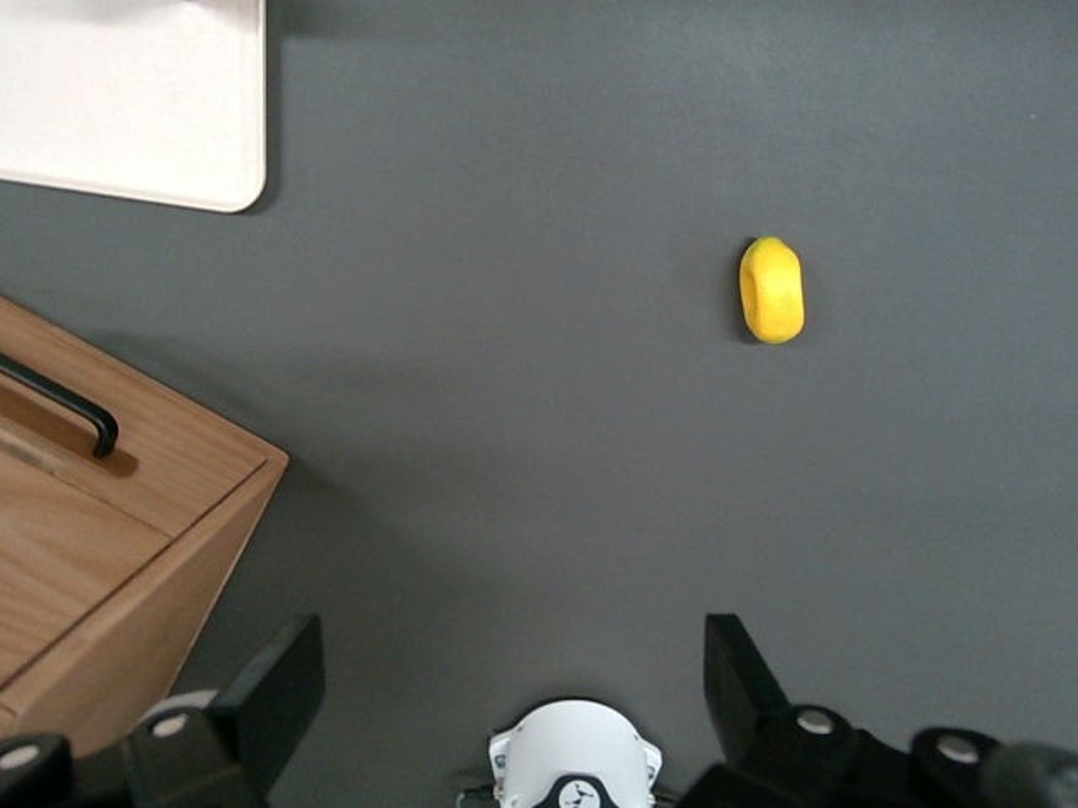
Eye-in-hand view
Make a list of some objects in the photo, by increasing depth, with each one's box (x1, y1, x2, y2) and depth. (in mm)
- wooden drawer box: [0, 298, 286, 754], 396 mm
- yellow block: [739, 236, 805, 343], 492 mm
- white tray: [0, 0, 266, 212], 503 mm

